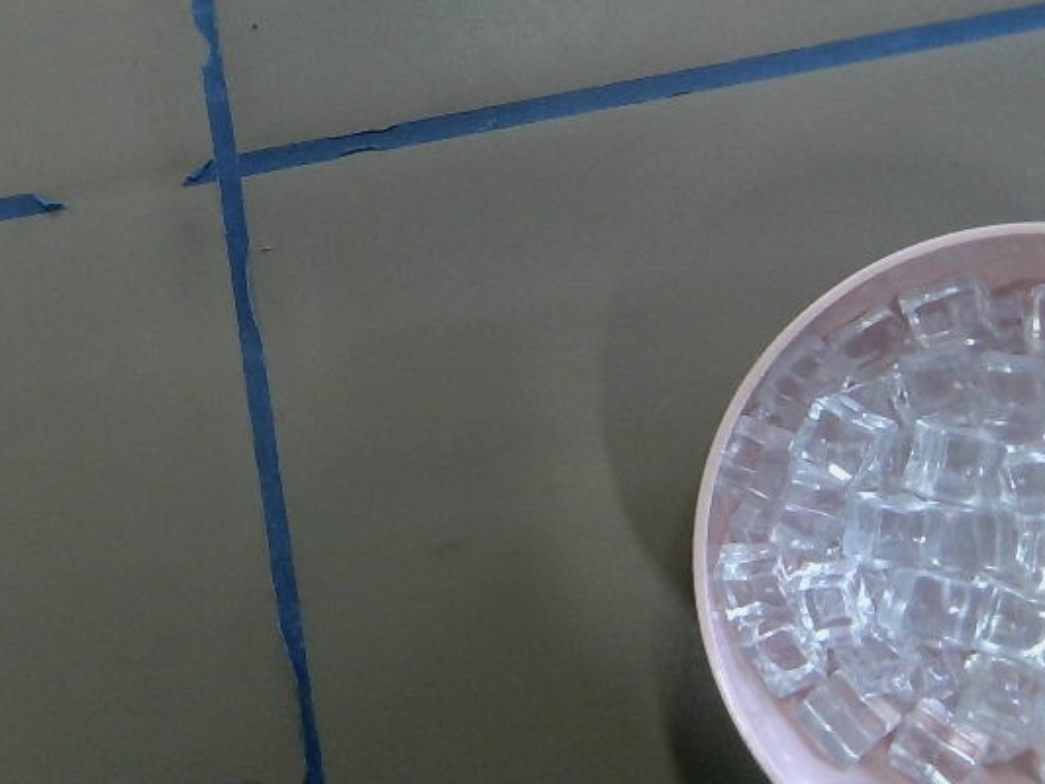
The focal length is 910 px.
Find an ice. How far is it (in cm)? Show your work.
Location: (844, 724)
Endpoints: (816, 687), (874, 745)
Apparent size = √((874 - 816)² + (745 - 687)²) = 82 px
Physical size ≈ 2.7 cm
Depth = focal length · physical size / apparent size = 910 · 2.7 / 82 = 30.0 cm
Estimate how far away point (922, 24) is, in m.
0.364
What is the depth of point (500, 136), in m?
0.376
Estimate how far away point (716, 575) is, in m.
0.309
